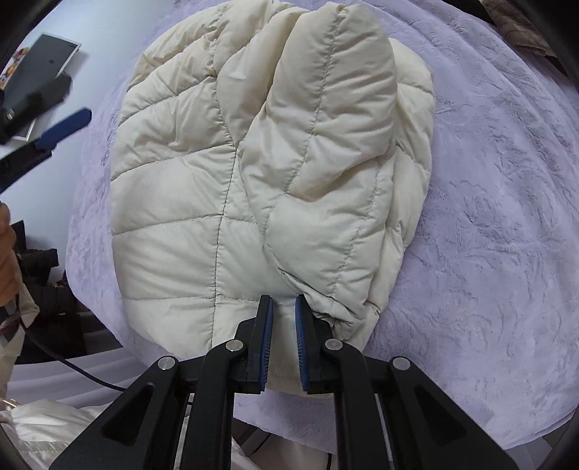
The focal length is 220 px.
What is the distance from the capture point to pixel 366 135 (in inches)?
3.12

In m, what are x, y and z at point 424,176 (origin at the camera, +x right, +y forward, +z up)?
(0.076, 0.099, 0.037)

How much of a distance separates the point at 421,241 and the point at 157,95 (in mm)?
214

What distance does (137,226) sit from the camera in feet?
0.424

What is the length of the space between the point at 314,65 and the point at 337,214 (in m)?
0.066

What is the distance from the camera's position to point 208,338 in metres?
0.122

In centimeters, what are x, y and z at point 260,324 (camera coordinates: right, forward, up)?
(-1.0, 8.7, -3.3)

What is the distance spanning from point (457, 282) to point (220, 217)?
0.148 meters

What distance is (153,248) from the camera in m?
0.126

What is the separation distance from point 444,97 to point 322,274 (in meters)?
0.172

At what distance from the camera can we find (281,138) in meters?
0.094

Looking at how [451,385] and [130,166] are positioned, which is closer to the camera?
[451,385]

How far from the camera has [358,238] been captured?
0.090 m

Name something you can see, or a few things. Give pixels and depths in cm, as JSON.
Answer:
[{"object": "puffy jacket", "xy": [268, 163], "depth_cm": 9.7}]

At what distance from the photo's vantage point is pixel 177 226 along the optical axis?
0.124 m

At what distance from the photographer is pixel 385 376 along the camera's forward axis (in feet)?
0.198

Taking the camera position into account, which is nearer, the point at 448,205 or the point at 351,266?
the point at 351,266
